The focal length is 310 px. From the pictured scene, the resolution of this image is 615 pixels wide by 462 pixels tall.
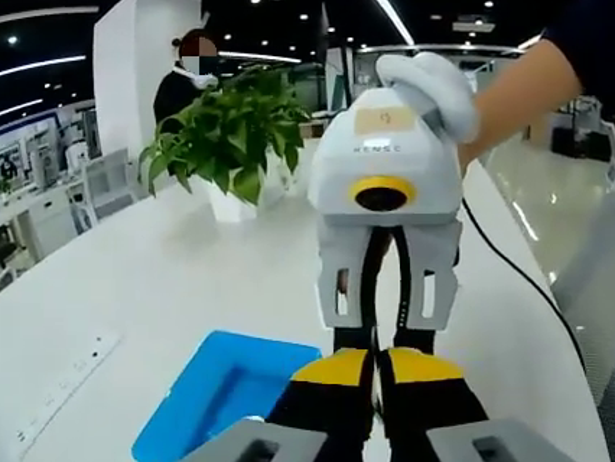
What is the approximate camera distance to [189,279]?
0.50 meters

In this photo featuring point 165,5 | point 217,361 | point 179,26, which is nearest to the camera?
point 217,361

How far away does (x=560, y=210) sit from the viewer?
2250mm

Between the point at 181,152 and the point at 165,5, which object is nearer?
the point at 181,152

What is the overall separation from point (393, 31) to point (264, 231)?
5.61 m

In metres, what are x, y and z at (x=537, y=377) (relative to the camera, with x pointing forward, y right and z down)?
(0.210, 0.214, 0.153)

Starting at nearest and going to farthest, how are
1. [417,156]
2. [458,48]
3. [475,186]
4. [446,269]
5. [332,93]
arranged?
[417,156], [446,269], [475,186], [332,93], [458,48]

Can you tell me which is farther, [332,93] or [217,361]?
[332,93]

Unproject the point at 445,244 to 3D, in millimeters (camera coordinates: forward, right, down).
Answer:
(153, 74, 8)

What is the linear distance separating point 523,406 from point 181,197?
3.504 ft

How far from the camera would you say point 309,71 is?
16.259 feet

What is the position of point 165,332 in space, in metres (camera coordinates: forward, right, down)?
(0.376, -0.203, 0.140)

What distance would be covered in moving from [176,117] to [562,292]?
0.80 m

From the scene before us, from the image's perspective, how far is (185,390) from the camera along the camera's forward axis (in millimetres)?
240

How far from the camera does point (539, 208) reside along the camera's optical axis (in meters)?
2.37

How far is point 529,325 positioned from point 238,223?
1.998 feet

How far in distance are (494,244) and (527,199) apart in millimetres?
2927

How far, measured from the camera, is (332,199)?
0.14 m

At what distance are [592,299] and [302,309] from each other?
37.4 cm

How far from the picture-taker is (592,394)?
0.16 m

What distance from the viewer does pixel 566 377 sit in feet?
0.63

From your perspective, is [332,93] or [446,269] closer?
[446,269]

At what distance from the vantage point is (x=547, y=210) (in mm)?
2313
